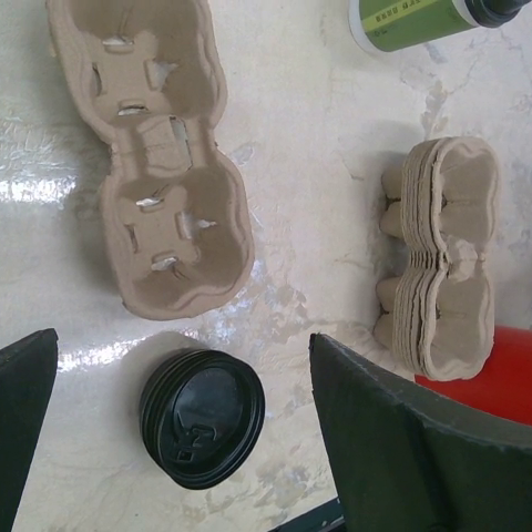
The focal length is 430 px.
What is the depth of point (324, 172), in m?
0.38
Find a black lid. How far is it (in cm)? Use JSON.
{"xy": [202, 416], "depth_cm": 30.4}
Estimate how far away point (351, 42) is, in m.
0.39
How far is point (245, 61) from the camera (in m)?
0.34
